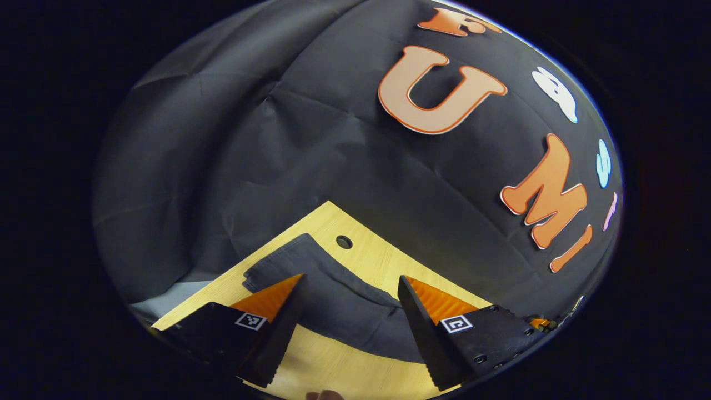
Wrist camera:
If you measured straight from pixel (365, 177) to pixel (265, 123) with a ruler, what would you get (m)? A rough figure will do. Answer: about 0.40 meters
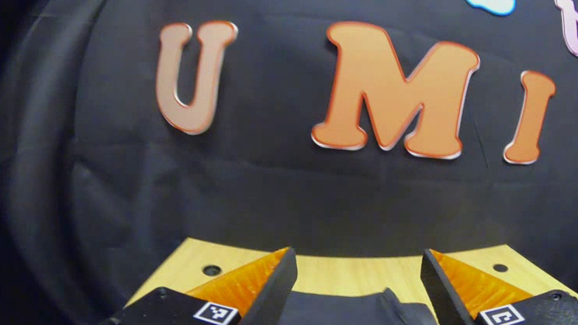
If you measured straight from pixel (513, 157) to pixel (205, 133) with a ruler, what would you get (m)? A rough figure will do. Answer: about 0.66 meters
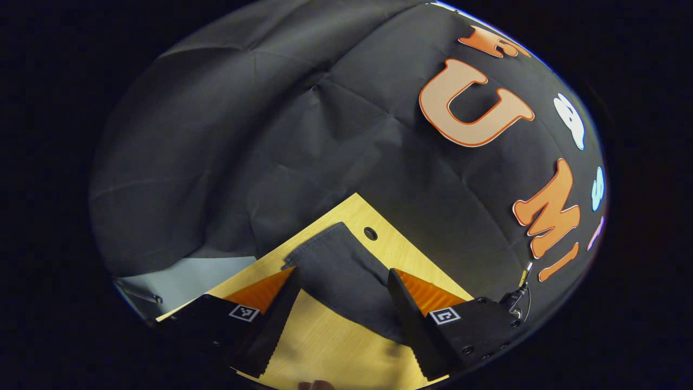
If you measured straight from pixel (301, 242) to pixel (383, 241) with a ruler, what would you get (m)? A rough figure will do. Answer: about 0.29 meters
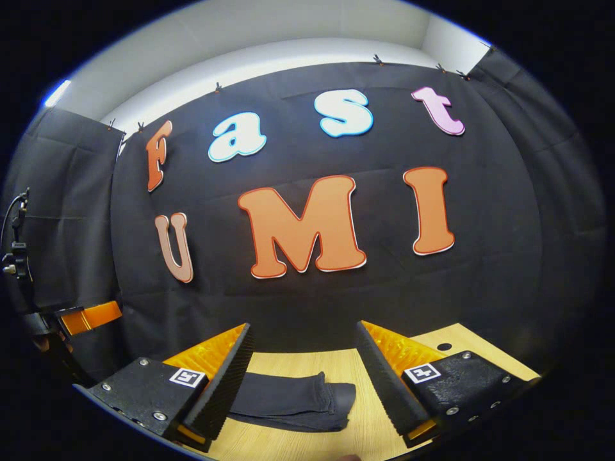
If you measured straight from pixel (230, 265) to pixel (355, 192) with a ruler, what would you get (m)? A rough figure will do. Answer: about 0.51 meters
